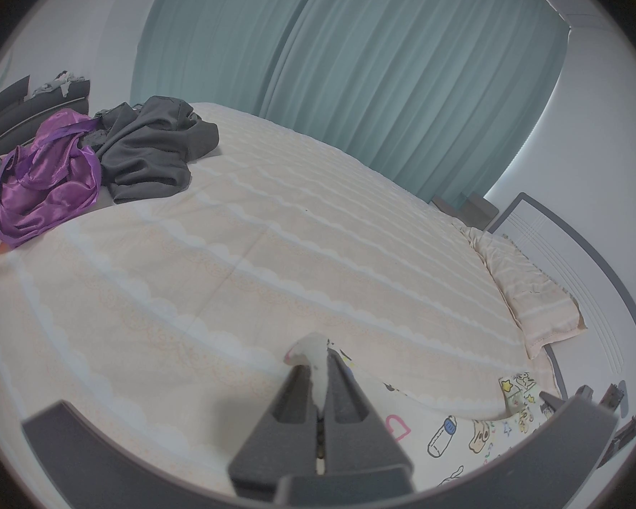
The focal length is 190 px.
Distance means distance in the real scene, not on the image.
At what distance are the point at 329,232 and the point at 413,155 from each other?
48.01 inches

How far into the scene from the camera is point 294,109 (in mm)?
1019

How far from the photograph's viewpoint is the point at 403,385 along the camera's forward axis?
0.489 feet

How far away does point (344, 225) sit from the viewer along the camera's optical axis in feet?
1.062

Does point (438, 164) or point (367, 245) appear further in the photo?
point (438, 164)

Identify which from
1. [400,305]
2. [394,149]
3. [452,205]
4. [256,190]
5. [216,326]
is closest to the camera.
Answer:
[216,326]

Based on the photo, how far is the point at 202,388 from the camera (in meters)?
0.093

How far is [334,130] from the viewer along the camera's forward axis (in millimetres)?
1075

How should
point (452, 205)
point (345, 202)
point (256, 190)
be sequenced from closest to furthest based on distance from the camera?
point (256, 190) → point (345, 202) → point (452, 205)

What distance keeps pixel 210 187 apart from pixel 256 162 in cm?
16.6

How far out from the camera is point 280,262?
202mm

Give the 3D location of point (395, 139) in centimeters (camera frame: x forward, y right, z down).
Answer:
(104.6, 50.9, -75.4)

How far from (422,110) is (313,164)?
39.54 inches

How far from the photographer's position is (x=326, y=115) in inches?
40.35

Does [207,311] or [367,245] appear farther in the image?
[367,245]

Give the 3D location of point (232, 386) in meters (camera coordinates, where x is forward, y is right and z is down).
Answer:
(0.103, -0.058, 0.089)

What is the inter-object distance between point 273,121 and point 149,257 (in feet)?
4.302

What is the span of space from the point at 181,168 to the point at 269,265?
0.647ft

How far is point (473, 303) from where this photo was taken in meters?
0.338

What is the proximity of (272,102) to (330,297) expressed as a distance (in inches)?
53.43

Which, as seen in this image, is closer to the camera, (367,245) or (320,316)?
(320,316)

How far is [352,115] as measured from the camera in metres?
1.002

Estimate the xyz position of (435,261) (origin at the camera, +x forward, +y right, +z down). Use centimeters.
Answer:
(39.4, 27.7, 1.6)
